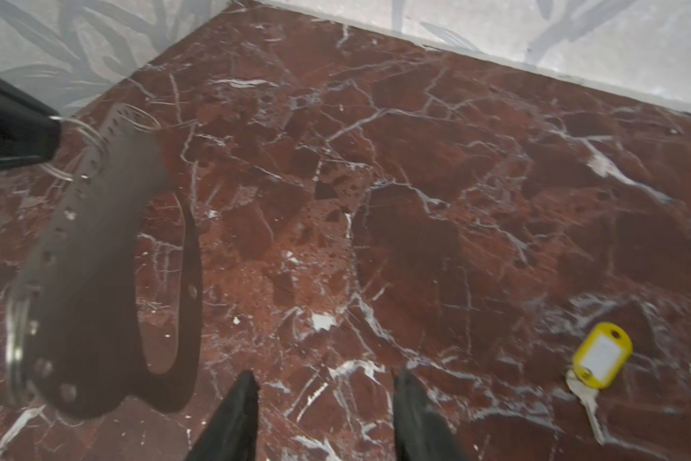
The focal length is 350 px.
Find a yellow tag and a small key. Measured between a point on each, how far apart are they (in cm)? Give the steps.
Yellow tag: at (604, 350), depth ≈ 24.5 cm
Small key: at (587, 394), depth ≈ 23.5 cm
Offset in the image plane ≈ 3.0 cm
Depth offset = 24.5 − 23.5 = 1.0 cm
Total distance = √(offset in the image plane² + depth offset²) = √(3.0² + 1.0²) = 3.2 cm
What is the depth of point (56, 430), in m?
0.290
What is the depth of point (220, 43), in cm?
63.0
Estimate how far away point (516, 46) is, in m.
0.463
